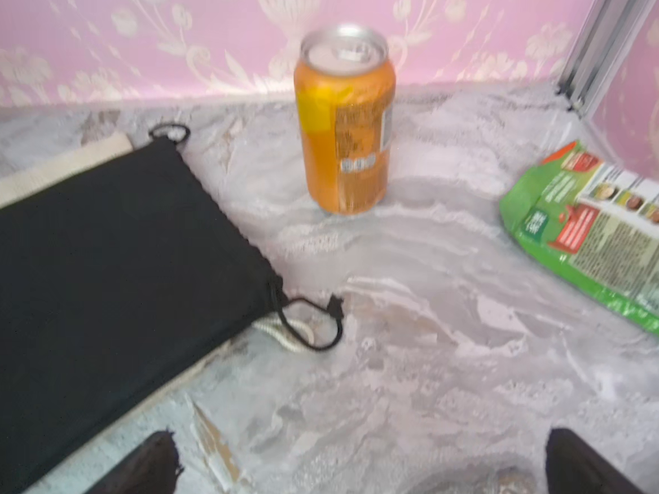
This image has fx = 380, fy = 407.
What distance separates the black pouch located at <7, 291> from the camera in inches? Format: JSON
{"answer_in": 10.2}

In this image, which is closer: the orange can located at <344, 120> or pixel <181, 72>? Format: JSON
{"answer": "orange can located at <344, 120>"}

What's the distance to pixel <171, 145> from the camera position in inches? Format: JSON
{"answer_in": 12.8}

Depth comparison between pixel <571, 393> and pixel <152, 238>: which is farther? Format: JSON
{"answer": "pixel <152, 238>"}

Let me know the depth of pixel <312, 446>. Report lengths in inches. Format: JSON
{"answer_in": 8.4}

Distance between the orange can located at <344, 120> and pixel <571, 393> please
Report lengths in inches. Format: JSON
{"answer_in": 8.0}

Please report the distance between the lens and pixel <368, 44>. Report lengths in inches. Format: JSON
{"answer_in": 9.0}

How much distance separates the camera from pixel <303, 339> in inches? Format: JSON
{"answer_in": 9.3}

